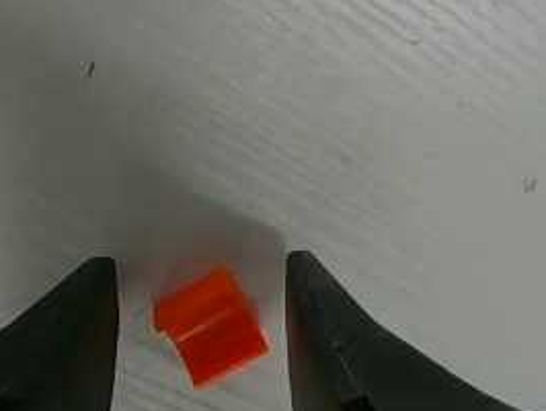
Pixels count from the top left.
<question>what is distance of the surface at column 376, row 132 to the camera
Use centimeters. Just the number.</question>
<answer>15.1</answer>
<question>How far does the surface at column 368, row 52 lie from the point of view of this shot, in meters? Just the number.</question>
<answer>0.146</answer>
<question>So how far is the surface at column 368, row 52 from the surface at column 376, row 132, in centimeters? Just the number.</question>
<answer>1.5</answer>
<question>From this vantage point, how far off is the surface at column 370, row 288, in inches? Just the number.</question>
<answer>6.4</answer>
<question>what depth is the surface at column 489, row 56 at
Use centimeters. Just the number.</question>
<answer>15.0</answer>
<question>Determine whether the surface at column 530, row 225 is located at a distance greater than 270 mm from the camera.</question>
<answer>no</answer>
